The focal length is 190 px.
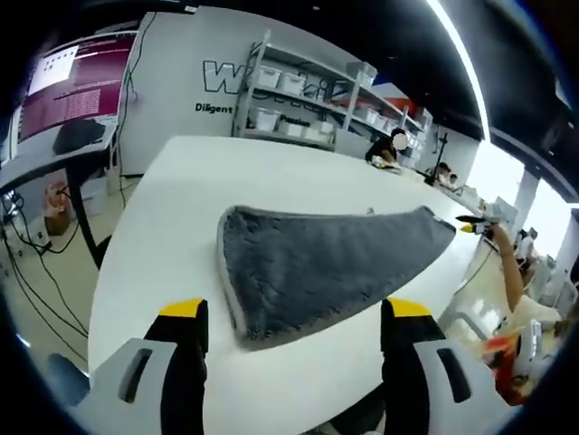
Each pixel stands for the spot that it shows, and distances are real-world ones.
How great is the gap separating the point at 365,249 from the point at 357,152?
200.2 centimetres

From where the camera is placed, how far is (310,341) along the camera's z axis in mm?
143

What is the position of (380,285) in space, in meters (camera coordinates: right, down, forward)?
(0.111, 0.088, 0.215)

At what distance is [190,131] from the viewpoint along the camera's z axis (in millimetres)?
2179

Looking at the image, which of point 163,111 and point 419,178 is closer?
point 419,178

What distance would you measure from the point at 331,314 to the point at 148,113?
9.082 ft

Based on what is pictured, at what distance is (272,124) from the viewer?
2.276 metres

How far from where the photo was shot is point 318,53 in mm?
2290

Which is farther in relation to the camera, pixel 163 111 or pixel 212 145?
pixel 163 111

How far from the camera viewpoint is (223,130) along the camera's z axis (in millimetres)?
2411

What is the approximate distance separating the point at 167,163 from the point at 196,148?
9.17 inches

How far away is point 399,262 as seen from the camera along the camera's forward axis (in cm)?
26.8

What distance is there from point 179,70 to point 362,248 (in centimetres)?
279.9

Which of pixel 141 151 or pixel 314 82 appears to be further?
pixel 314 82

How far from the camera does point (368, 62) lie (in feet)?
8.449

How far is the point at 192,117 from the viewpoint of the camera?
2.080 m

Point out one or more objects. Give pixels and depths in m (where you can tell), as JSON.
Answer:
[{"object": "white desk", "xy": [180, 207], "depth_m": 0.273}, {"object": "grey towel", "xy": [326, 272]}]

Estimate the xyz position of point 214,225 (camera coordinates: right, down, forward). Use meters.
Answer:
(-0.112, 0.012, 0.260)
